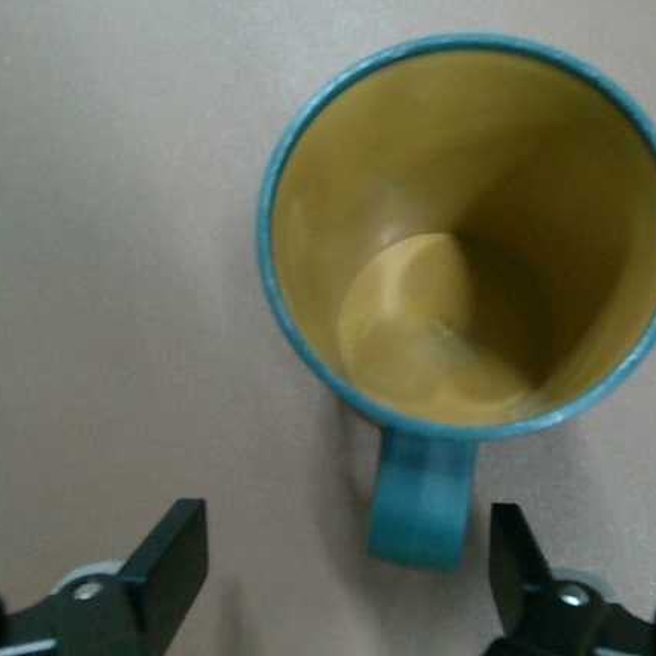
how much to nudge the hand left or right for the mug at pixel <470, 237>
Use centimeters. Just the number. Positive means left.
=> -4.0
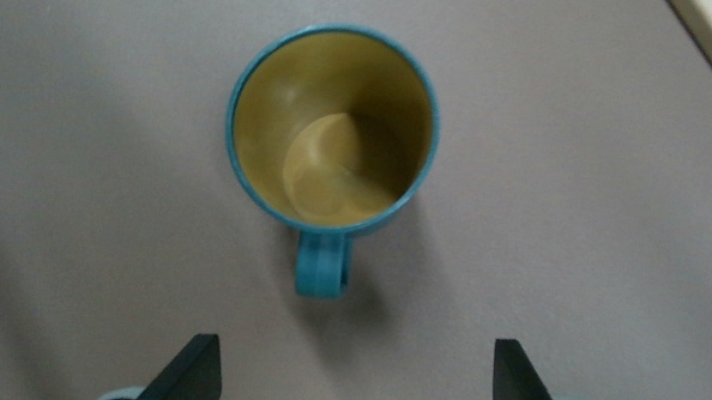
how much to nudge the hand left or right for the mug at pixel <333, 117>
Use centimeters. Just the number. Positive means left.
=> 2.1
